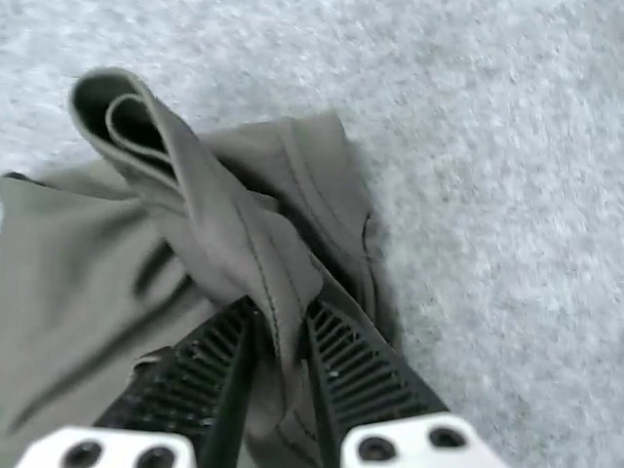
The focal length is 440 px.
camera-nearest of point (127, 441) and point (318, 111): point (127, 441)
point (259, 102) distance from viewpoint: 20.2 cm
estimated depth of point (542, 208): 21.2 cm
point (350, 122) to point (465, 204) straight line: 6.6 cm
